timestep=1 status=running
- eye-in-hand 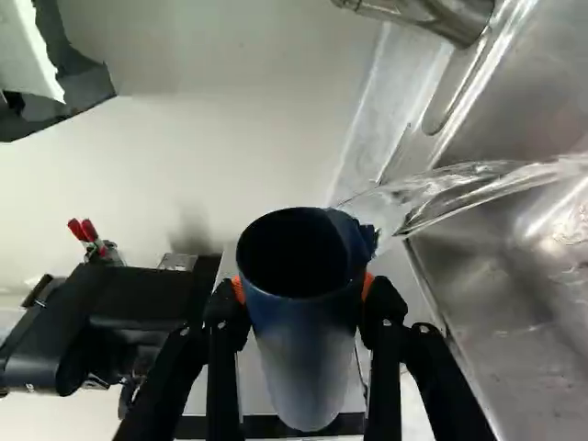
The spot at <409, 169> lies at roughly 37.8 cm from the camera.
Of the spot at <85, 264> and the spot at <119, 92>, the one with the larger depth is the spot at <85, 264>.
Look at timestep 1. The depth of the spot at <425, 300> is 27.7 cm.
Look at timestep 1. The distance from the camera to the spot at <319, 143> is 45.8 cm.
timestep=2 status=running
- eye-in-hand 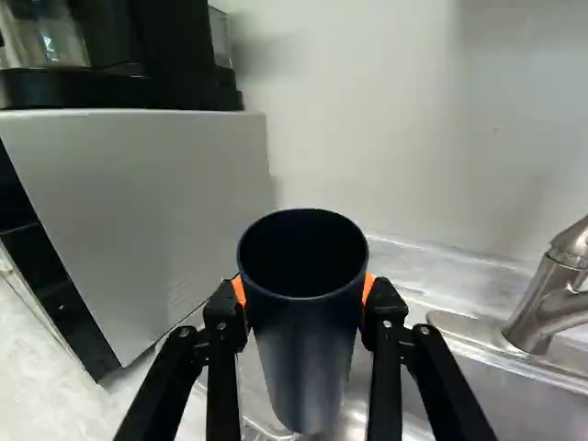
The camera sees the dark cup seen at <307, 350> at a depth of 11.2 cm.
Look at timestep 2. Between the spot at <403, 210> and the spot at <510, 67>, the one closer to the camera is the spot at <510, 67>.
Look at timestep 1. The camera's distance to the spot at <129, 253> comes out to 67.8 cm.
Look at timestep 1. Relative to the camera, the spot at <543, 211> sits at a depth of 33.0 cm.
